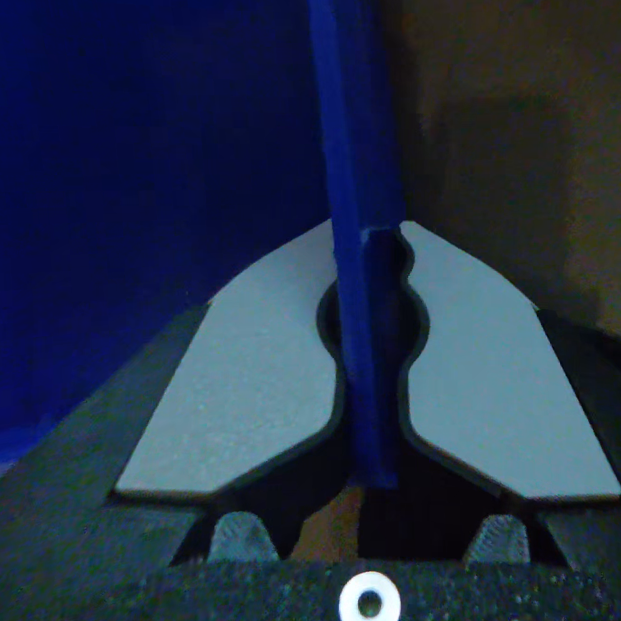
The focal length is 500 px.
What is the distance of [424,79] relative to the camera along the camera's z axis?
0.606 feet

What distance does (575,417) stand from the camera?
71 mm

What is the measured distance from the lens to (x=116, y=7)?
0.244m

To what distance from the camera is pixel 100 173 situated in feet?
0.802

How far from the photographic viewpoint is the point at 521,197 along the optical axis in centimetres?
17.0

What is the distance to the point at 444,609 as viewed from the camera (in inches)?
2.00

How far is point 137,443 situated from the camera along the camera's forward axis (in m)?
0.075

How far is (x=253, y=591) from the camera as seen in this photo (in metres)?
0.054

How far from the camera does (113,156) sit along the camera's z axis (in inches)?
9.51
